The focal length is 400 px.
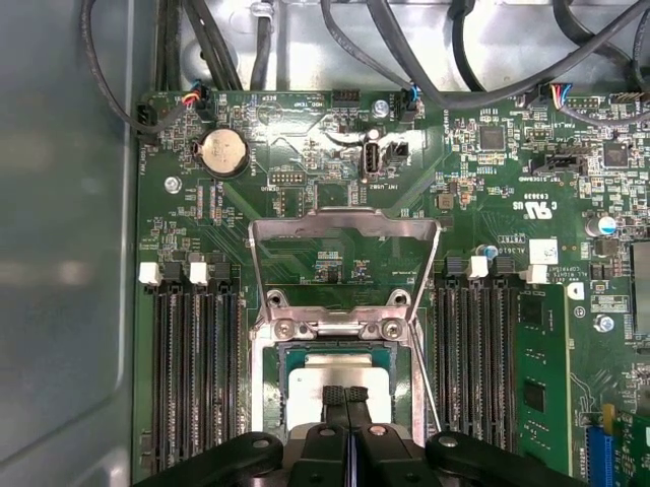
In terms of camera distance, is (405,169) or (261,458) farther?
(405,169)

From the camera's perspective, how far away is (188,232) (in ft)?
0.59

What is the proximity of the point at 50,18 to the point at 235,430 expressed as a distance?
0.547ft

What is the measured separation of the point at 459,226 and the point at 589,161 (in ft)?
0.23

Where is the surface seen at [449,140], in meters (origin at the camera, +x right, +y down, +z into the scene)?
(0.058, -0.050, 0.185)

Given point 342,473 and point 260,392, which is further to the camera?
point 260,392

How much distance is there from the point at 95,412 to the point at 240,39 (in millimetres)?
183

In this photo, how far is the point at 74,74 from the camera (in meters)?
0.14

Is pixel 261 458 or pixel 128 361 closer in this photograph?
pixel 261 458

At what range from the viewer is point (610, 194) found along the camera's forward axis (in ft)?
0.60

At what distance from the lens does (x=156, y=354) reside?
0.576ft

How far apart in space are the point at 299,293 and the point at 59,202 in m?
0.10

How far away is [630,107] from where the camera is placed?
187 millimetres

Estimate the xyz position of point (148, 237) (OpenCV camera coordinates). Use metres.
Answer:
(-0.078, -0.005, 0.181)

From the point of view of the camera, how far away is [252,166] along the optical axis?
0.601ft

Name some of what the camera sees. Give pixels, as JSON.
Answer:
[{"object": "cpu cover", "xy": [345, 222]}]

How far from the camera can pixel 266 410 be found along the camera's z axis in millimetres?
175

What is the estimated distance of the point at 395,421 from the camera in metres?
0.17
